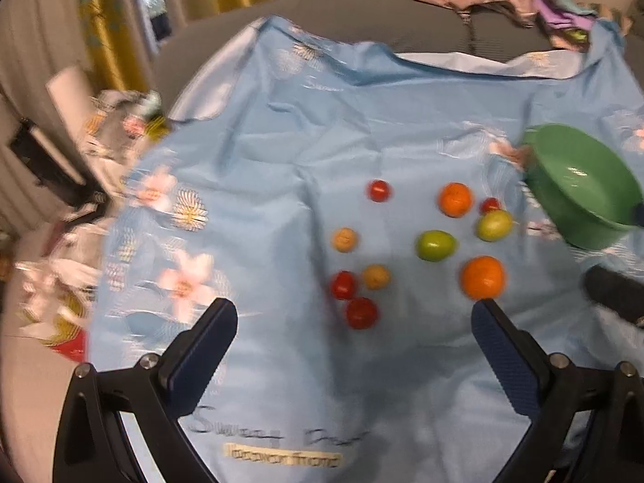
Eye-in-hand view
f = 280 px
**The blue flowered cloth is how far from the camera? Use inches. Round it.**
14 in.

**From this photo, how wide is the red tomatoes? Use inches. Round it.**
1 in.

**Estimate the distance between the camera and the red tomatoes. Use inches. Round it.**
9 in.

